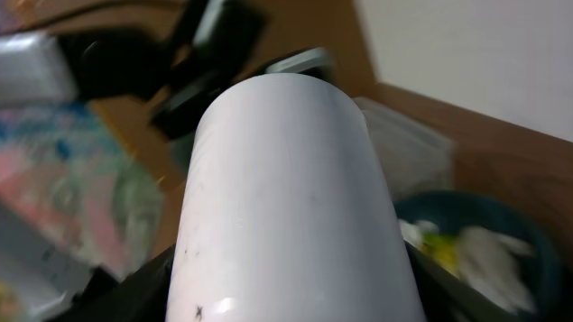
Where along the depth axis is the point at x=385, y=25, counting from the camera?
approximately 78.1 cm
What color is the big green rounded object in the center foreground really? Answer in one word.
White
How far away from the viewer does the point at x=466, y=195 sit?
approximately 39.7 cm
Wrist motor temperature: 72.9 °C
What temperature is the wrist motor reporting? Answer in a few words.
72.9 °C
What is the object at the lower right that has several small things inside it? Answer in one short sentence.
It is a dark teal bowl.
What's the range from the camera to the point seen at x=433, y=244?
approximately 38.7 cm
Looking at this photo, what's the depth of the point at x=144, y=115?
approximately 77.0 cm
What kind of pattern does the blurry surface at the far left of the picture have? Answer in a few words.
Multicolored pastel patches
